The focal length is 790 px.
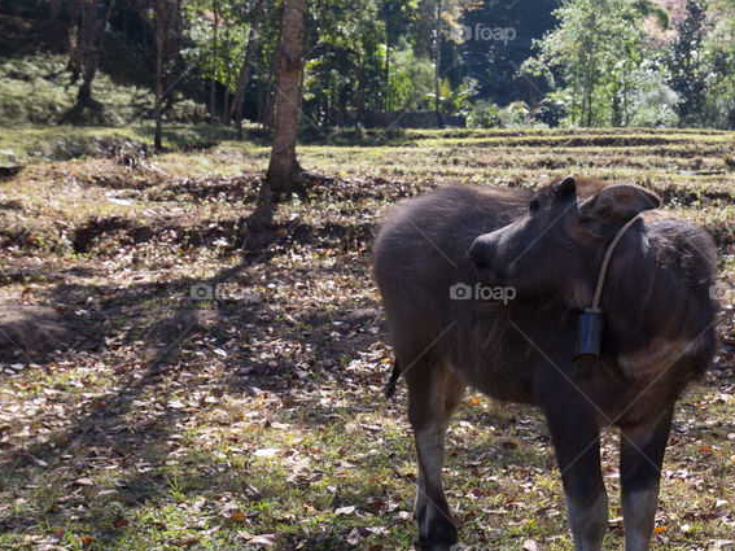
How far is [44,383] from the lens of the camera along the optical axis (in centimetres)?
809

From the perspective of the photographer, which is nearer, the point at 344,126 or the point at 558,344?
the point at 558,344

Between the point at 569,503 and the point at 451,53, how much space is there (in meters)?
58.0

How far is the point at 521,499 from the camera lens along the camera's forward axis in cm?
564

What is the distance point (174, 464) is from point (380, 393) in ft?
8.18

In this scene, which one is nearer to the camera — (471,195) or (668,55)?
(471,195)

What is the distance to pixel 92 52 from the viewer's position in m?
28.6

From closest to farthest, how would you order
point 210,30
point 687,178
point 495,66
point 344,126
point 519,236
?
point 519,236 < point 687,178 < point 210,30 < point 344,126 < point 495,66

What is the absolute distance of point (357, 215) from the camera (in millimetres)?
14782

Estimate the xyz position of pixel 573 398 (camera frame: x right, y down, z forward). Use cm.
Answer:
(99, 59, 367)

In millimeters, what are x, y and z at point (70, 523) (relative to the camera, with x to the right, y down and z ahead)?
(-1883, 1591, 5201)

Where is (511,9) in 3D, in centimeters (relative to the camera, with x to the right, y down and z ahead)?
(1240, -2265, 6755)

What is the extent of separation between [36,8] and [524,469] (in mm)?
36952

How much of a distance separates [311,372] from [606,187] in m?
5.49

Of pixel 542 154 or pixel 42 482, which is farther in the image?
pixel 542 154

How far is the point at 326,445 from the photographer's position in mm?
6700

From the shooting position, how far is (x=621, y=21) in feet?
142

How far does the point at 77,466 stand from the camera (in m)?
6.17

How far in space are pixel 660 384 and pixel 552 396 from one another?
520mm

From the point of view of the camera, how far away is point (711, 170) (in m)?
23.7

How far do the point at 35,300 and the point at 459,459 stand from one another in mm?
6501

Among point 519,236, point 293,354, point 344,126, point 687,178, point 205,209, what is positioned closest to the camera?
point 519,236

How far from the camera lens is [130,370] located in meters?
8.57
